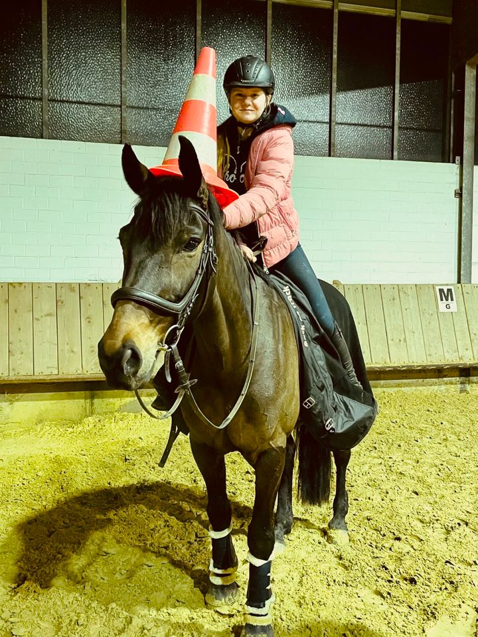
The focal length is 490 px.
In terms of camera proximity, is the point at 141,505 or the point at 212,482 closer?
the point at 212,482

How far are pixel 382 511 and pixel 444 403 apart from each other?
2680 millimetres

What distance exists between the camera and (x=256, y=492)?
1868mm

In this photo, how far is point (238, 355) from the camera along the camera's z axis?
1.75 m

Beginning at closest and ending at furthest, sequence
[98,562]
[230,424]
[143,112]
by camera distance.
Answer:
1. [230,424]
2. [98,562]
3. [143,112]

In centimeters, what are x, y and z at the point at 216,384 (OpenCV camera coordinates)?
(-8, 24, 177)

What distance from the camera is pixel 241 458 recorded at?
370 cm

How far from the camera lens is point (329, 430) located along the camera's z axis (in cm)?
211

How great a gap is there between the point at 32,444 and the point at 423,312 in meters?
4.18

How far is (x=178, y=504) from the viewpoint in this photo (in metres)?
2.93

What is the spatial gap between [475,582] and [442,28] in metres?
6.36

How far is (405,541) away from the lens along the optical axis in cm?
251

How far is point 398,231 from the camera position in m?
5.88

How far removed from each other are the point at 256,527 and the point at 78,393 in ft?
10.3

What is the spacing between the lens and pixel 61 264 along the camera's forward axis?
5031 mm

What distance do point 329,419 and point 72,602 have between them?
51.2 inches

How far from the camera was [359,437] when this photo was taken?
7.46 feet

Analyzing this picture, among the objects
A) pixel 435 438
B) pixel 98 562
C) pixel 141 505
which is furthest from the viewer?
pixel 435 438

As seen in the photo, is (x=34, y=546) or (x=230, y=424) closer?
(x=230, y=424)

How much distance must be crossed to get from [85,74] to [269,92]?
4.03 metres

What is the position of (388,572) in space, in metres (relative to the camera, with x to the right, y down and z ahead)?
(0.69, 1.17, 2.26)

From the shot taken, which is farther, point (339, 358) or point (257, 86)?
point (339, 358)

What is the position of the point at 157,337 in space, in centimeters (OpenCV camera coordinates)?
(-22, 5, 134)
